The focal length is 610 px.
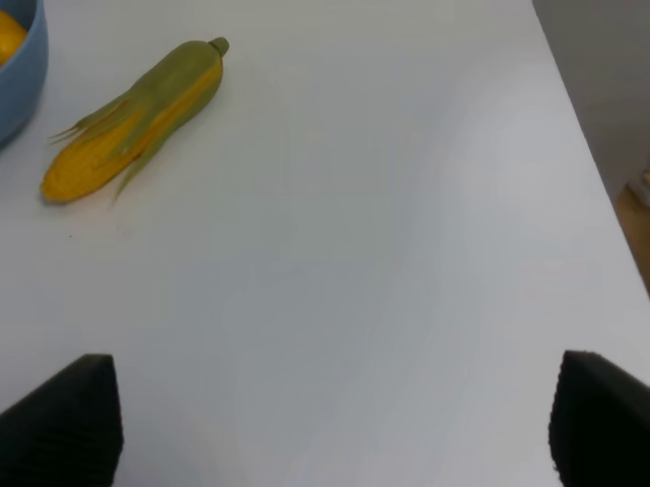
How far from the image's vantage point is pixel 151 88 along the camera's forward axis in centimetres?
47.7

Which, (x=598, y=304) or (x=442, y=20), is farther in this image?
(x=442, y=20)

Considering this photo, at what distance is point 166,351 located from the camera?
16.33 inches

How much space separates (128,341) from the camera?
1.375 ft

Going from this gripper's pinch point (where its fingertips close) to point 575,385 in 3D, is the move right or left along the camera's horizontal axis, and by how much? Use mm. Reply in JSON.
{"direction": "right", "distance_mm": 41}

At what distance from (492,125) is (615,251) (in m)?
0.14

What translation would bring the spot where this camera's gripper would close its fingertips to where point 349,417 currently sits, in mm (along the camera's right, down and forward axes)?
(13, 78, 271)

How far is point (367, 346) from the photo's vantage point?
0.42 metres

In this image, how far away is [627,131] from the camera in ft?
3.11

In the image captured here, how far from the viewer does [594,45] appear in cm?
76.6

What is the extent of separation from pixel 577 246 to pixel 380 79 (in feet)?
0.72

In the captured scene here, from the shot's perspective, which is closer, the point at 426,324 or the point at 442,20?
the point at 426,324

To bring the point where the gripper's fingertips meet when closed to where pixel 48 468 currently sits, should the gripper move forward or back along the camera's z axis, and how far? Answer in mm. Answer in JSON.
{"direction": "back", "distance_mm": 28}

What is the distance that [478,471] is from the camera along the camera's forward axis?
37.4cm

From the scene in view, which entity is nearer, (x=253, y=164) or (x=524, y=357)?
(x=524, y=357)

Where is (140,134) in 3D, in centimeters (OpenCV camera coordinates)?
(-13.8, -8.5, 46.6)

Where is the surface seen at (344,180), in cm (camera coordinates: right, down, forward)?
(1.8, -5.4, 48.9)

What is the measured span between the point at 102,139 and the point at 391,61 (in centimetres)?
26.3

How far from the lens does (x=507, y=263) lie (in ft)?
1.47

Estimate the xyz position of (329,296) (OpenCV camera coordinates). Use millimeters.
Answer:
(5, 35, 436)

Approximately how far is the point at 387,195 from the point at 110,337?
0.753 ft

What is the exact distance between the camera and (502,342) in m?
0.42

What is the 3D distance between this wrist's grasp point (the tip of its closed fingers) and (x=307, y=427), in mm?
281

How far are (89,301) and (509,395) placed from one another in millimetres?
293

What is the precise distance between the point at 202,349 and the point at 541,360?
0.746ft

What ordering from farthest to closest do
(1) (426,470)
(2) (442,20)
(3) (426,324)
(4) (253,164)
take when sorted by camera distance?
1. (2) (442,20)
2. (4) (253,164)
3. (3) (426,324)
4. (1) (426,470)

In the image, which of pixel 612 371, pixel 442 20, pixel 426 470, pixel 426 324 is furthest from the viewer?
pixel 442 20
